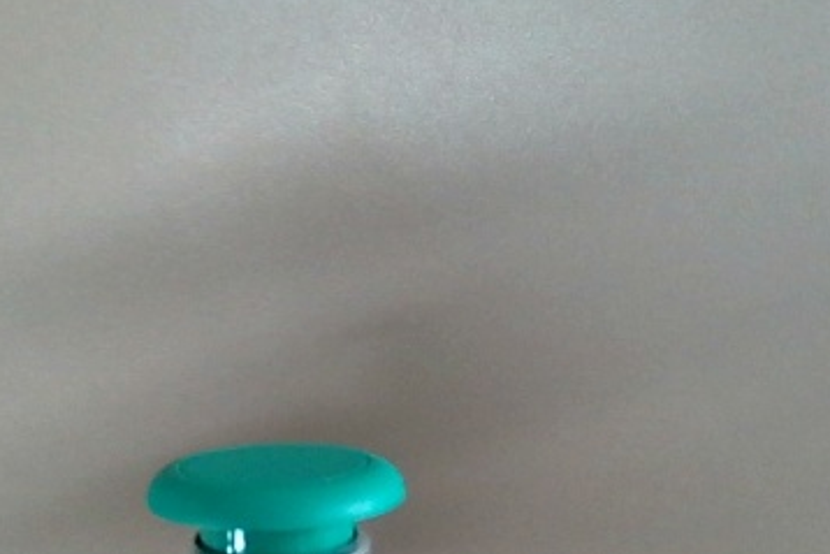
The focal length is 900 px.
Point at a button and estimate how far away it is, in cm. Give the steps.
Position in the image: (274, 487)
Edges: (149, 505), (397, 505)
Size in the image = 397 − 149 = 248 px
True size ≈ 3.7 cm
Depth = focal length × true size ÷ size in the image = 900 × 3.7 ÷ 248 = 13.4 cm
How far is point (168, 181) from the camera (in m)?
0.28
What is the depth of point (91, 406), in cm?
30.4
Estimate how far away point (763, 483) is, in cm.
30.9
